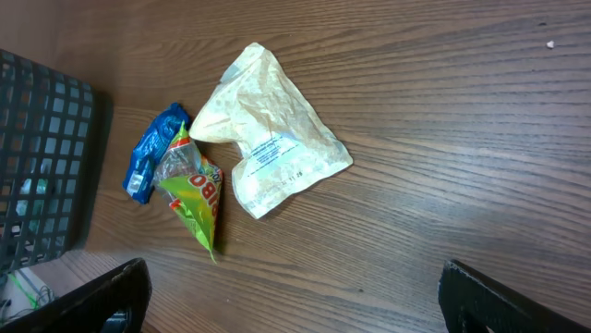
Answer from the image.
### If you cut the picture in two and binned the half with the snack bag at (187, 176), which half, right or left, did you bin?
left

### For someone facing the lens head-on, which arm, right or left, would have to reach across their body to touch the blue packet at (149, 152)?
left

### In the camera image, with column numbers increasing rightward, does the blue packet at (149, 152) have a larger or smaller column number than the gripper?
smaller

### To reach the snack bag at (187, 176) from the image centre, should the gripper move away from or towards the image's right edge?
away from

